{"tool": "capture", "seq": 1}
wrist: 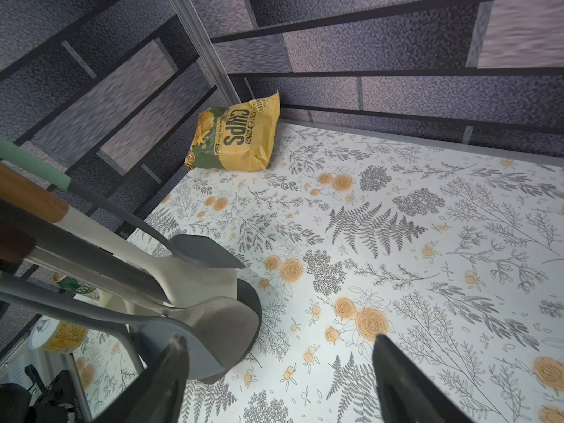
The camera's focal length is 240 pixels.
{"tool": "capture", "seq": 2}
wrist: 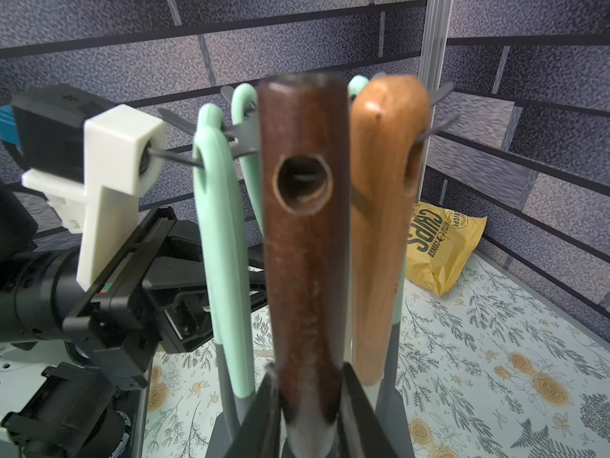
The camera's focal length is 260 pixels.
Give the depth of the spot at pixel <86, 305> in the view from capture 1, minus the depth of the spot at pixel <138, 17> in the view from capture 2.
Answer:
-188mm
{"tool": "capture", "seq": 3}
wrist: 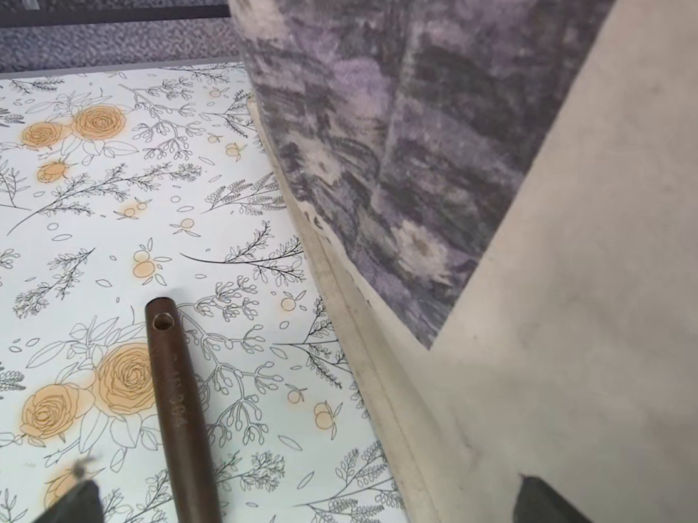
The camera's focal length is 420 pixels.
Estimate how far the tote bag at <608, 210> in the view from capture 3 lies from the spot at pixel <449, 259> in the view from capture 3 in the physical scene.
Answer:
53mm
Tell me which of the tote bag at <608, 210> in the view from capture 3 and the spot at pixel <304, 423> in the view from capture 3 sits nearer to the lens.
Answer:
The tote bag at <608, 210> in the view from capture 3
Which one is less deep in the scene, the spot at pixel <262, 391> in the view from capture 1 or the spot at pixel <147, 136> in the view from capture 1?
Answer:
The spot at pixel <262, 391> in the view from capture 1
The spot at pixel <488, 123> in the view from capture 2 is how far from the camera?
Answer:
518mm
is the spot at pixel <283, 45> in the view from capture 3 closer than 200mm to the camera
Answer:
Yes
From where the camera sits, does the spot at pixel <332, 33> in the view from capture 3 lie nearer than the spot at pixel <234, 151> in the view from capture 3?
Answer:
Yes
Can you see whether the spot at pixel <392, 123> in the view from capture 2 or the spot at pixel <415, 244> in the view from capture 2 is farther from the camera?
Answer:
The spot at pixel <415, 244> in the view from capture 2
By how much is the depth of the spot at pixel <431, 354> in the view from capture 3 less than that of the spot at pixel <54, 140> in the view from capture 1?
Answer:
330mm
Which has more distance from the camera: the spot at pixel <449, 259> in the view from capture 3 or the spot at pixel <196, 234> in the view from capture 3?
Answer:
The spot at pixel <196, 234> in the view from capture 3
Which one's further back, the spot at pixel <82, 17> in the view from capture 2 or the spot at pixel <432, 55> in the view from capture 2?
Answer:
The spot at pixel <432, 55> in the view from capture 2
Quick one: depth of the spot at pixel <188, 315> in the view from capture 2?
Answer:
164mm
